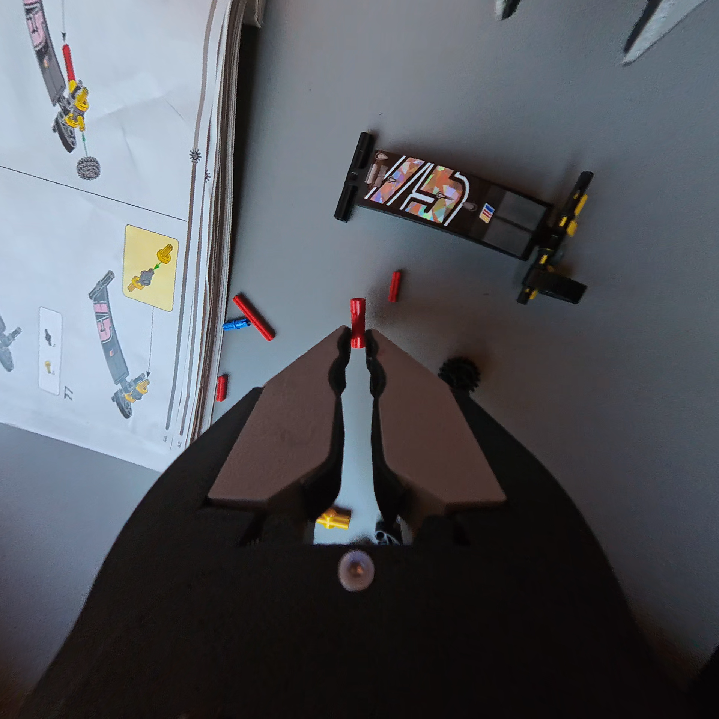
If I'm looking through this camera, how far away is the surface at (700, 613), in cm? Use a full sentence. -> From the viewpoint of this photo, the surface at (700, 613) is 16.5 cm away.
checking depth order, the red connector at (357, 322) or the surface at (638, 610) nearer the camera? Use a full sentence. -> Of the red connector at (357, 322) and the surface at (638, 610), the one in front from the camera's view is the red connector at (357, 322).
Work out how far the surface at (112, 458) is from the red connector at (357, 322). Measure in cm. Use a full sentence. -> distance from the surface at (112, 458) to the red connector at (357, 322) is roughly 19.3 cm
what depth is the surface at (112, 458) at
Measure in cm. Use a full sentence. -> The range from the camera to the surface at (112, 458) is 20.2 cm.
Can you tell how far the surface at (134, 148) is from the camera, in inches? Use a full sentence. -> The distance between the lens and the surface at (134, 148) is 5.8 in.
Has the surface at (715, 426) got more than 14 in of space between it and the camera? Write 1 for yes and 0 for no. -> 0
